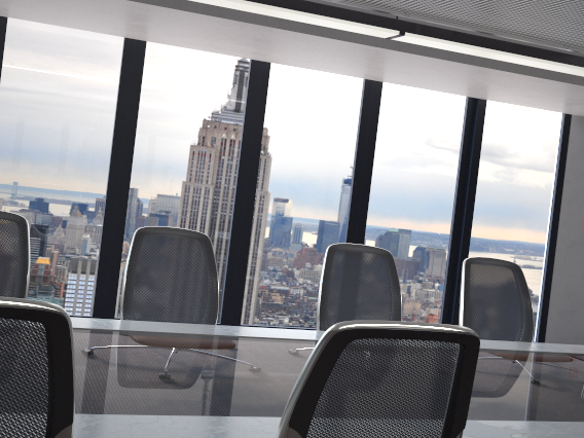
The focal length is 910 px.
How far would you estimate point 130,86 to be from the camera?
8.01m

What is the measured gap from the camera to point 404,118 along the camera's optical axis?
29.3ft

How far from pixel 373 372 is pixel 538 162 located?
7.68 metres

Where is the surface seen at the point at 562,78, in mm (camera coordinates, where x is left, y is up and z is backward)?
(-2176, 1128, -7208)

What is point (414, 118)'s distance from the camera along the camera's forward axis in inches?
353

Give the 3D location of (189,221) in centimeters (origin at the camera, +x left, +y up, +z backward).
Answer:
(92, -2, -828)

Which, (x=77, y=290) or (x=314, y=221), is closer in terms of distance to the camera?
(x=77, y=290)

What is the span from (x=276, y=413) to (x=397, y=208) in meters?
6.30

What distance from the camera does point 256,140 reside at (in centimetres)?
842

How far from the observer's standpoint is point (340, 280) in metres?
5.00

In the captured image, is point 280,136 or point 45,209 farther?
point 280,136

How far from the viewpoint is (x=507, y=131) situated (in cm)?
924

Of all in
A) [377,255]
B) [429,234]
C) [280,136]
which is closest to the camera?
[377,255]

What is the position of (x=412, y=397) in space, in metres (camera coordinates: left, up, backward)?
(-0.30, -0.44, -2.23)

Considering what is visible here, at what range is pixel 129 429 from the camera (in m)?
2.44

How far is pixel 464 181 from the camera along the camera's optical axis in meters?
9.17

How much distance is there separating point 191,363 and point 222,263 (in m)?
5.01

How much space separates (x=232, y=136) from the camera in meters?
8.35

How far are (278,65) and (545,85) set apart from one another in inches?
96.6

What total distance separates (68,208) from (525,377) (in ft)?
16.6

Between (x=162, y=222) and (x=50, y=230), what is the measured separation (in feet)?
3.14

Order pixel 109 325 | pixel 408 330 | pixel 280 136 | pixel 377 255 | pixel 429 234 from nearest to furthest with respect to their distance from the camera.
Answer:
pixel 408 330
pixel 109 325
pixel 377 255
pixel 280 136
pixel 429 234

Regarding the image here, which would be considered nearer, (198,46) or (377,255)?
(377,255)
